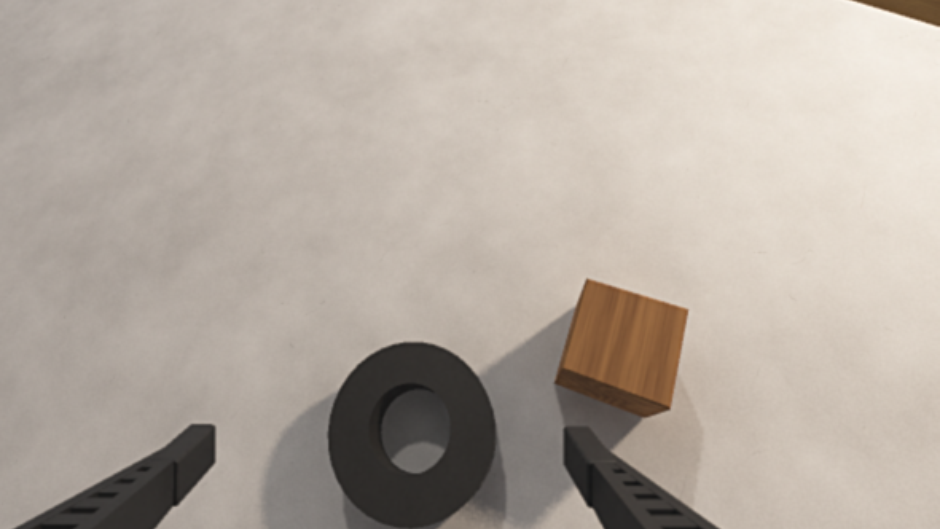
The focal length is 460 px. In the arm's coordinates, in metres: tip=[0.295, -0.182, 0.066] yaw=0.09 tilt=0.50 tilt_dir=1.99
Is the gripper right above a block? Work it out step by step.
Block: at (623, 349)
Going straight down, the gripper lands at: (425, 449)
Offset right in the image: about 0.076 m
Offset up in the image: about 0.030 m
Image right, in the arm's axes = (cos(yaw), sin(yaw)) = (cos(0.09), sin(0.09)) = (0.996, 0.090)
Image up, in the arm's axes = (-sin(yaw), cos(yaw)) = (-0.090, 0.996)
Move = offset right * image right + offset up * image up = 0.076 * (0.996, 0.090) + 0.030 * (-0.090, 0.996) = (0.073, 0.037) m
Goal = tip + move = (0.295, -0.182) + (0.073, 0.037) = (0.368, -0.145) m
Length of the move = sqrt(0.073^2 + 0.037^2) = 0.082 m
Lined up (within 0.02 m)? 0.082 >= 0.02, so no
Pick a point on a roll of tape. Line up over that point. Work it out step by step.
Roll of tape: at (368, 451)
Going straight down, the gripper lands at: (425, 449)
Offset right in the image: about -0.018 m
Offset up in the image: about -0.001 m
Image right, in the arm's axes = (cos(yaw), sin(yaw)) = (cos(0.09), sin(0.09)) = (0.996, 0.090)
Image up, in the arm's axes = (-sin(yaw), cos(yaw)) = (-0.090, 0.996)
Move = offset right * image right + offset up * image up = -0.018 * (0.996, 0.090) + (-0.001) * (-0.090, 0.996) = (-0.018, -0.003) m
Goal = tip + move = (0.295, -0.182) + (-0.018, -0.003) = (0.277, -0.185) m
Length of the move = sqrt((-0.018)^2 + (-0.003)^2) = 0.018 m
Lined up already (within 0.02 m)? 0.018 < 0.02, so yes
